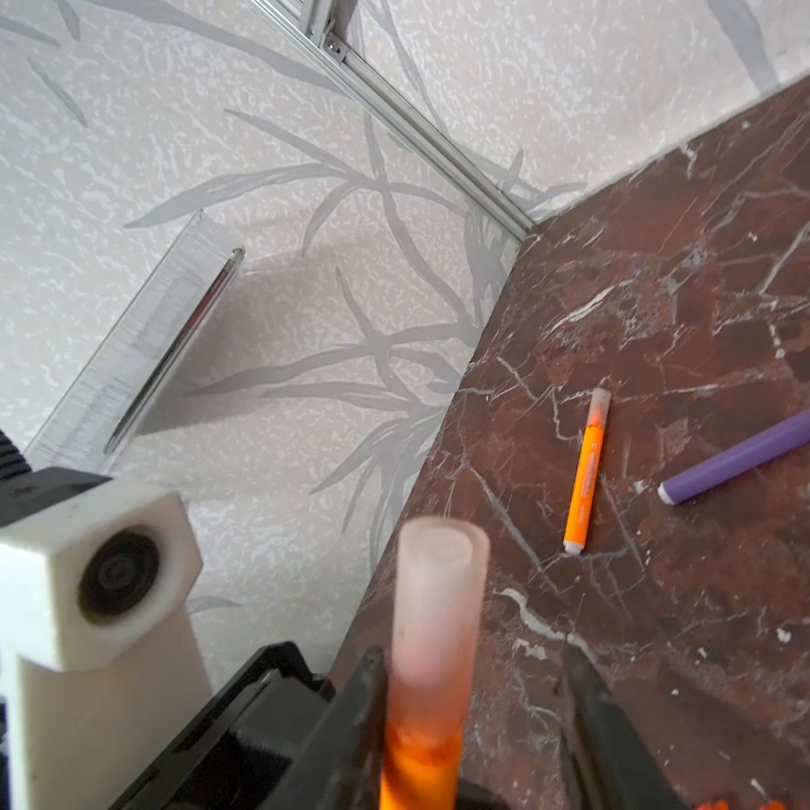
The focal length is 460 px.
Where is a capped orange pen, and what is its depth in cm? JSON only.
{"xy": [587, 470], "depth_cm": 36.6}
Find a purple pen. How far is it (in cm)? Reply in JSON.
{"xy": [756, 450], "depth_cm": 26.3}
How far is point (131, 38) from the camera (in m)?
0.54
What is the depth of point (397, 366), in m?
0.70
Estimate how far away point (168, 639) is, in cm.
12.8
